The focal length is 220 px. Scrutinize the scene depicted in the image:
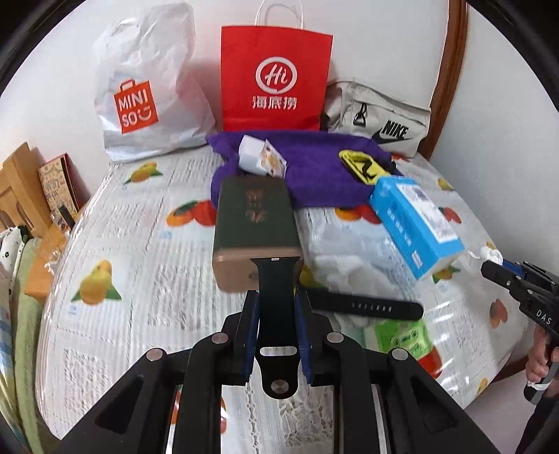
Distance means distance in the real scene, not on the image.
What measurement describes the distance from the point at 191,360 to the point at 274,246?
0.431 ft

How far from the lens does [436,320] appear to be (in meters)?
0.208

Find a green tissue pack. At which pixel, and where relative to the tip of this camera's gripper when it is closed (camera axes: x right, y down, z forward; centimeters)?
[402, 337], offset (12.2, 5.7, 3.6)

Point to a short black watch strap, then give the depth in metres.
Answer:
(278, 290), 0.121 metres

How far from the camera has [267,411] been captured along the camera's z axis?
142mm

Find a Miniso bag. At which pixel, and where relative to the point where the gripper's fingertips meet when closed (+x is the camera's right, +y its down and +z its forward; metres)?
[147,91], offset (-0.221, -0.294, 0.119)

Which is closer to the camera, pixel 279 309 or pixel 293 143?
pixel 279 309

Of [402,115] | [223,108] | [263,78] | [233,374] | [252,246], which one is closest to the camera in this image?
[233,374]

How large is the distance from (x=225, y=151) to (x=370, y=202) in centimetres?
25.5

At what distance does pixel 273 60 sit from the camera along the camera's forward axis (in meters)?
0.315

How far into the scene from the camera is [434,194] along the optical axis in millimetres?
405

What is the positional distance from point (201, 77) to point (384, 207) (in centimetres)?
49.7

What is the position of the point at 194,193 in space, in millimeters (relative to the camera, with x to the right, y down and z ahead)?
(-126, -76, 310)

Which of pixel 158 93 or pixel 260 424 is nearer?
pixel 260 424

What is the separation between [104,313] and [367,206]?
402mm

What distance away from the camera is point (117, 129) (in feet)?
0.952

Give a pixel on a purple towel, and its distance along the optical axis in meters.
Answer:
[314, 168], 0.382 meters

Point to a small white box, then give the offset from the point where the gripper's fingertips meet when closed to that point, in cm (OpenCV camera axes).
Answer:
(256, 159), offset (-3.0, -16.6, 18.9)

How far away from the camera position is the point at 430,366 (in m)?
0.170

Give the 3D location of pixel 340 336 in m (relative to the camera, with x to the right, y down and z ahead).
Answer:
(0.025, 0.037, 0.076)

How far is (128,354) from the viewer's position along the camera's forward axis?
0.509ft

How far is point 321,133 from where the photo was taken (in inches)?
16.98
